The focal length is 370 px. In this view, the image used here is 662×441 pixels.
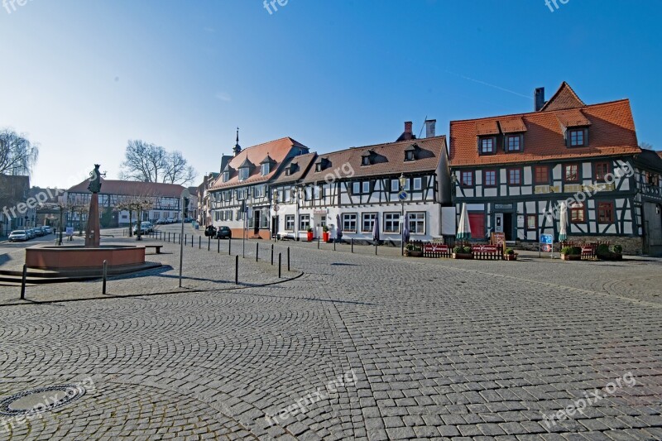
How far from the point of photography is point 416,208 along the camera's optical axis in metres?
31.5

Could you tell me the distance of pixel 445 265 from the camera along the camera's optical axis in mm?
17516

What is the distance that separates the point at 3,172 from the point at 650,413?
65.7 meters

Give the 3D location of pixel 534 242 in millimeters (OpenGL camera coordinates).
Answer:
(14954, -1638, -27406)

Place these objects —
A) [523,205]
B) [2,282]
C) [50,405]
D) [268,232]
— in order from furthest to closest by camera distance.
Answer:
[268,232] → [523,205] → [2,282] → [50,405]

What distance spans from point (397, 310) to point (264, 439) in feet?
17.0

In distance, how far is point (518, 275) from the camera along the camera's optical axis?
14078mm

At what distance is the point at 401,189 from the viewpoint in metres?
30.9

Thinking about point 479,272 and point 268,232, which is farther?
point 268,232

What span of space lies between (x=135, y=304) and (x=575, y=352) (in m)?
8.82

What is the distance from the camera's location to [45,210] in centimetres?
7262

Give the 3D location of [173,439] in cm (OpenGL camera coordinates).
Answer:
(-135, -187, -320)

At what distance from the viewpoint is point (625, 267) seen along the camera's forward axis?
17375 mm

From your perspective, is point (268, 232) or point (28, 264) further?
point (268, 232)

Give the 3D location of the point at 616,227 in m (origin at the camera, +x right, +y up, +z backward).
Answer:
(19.14, -0.50, -25.09)

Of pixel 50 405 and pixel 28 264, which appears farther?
pixel 28 264

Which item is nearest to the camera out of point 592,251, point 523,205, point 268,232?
point 592,251

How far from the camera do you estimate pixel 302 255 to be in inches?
867

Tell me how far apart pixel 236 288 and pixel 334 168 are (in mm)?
28185

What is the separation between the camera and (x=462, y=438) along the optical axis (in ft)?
10.4

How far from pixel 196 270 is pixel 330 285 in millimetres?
6495

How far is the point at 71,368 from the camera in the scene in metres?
4.73

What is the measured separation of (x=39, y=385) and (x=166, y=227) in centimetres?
7276
